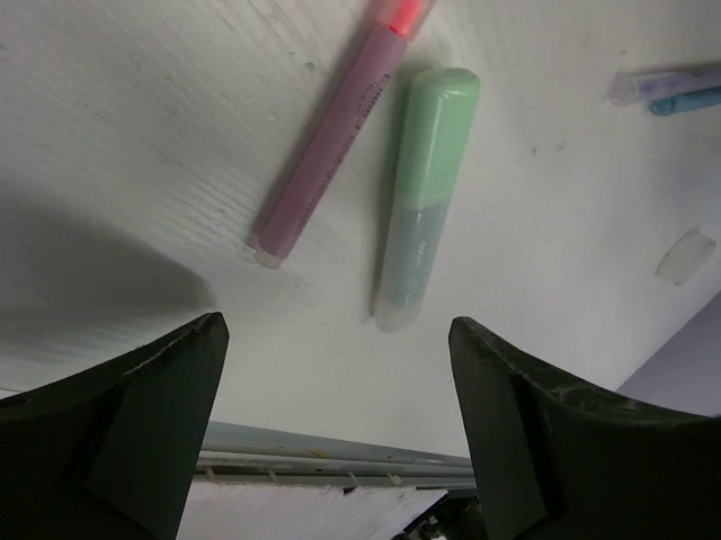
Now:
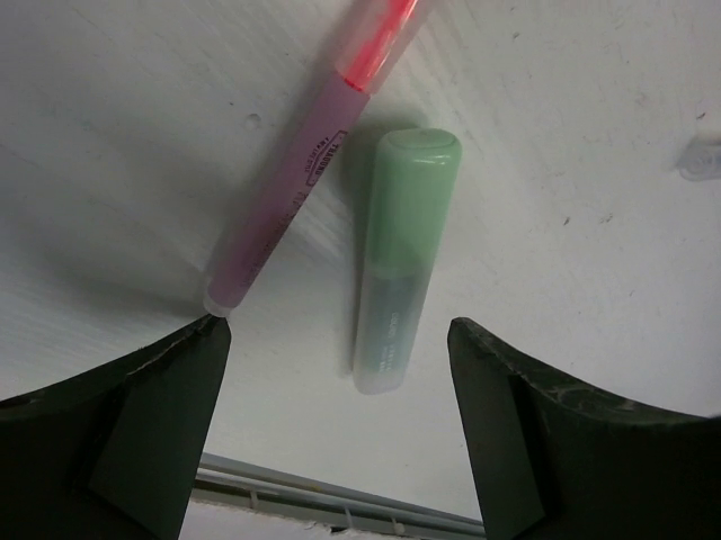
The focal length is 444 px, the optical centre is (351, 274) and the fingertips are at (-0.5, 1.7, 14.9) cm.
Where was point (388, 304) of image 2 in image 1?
[414, 235]
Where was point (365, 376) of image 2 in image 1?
[389, 312]
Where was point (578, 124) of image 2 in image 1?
[544, 62]
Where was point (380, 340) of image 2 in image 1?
[406, 272]
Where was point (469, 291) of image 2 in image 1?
[463, 224]
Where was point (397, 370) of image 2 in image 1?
[416, 302]
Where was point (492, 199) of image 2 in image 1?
[482, 134]
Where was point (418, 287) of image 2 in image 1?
[441, 215]
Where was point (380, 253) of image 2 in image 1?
[410, 185]
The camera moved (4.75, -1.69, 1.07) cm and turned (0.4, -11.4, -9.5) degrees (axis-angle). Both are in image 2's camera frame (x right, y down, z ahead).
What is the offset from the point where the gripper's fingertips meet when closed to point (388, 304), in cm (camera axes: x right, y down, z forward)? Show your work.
In image 1: (414, 235)
Lens distortion: small
Corrected for the turn = (414, 235) rotated by (-0.4, 11.4, 9.5) degrees = (513, 255)
Shift in x = 513 - 388 = 125 px
Pixels from centre = 513 - 351 = 162 px
Depth = (focal length × move right - pixels from centre × move ahead) / shift = (444 × 4.75 - 162 × 1.07) / 125 = (2109 - 173.34) / 125 = 1935.66 / 125 = 15.5 cm
Right of the camera = (x - centre x) × depth / focal length = (388 - 351) × 15.5 / 444 = 1.3 cm
Down from the camera = (y - centre y) × depth / focal length = (304 - 274) × 15.5 / 444 = 1.0 cm
From the fingertips = (right, down, depth) - fingertips = (1.3, 1.0, 15.5) - (-0.5, 1.7, 14.9) = (1.8, -0.7, 0.6) cm
Between the fingers? maybe
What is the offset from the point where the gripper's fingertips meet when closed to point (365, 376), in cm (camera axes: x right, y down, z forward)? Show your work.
In image 1: (389, 312)
Lens distortion: small
Corrected for the turn = (389, 312) rotated by (-0.4, 11.4, 9.5) degrees = (473, 330)
Shift in x = 473 - 365 = 108 px
Pixels from centre = 473 - 351 = 122 px
Depth = (focal length × move right - pixels from centre × move ahead) / shift = (444 × 4.75 - 122 × 1.07) / 108 = (2109 - 130.54) / 108 = 1978.46 / 108 = 18.3 cm
Right of the camera = (x - centre x) × depth / focal length = (365 - 351) × 18.3 / 444 = 0.6 cm
Down from the camera = (y - centre y) × depth / focal length = (376 - 274) × 18.3 / 444 = 4.2 cm
From the fingertips = (right, down, depth) - fingertips = (0.6, 4.2, 18.3) - (-0.5, 1.7, 14.9) = (1.1, 2.5, 3.4) cm
Between the fingers? no
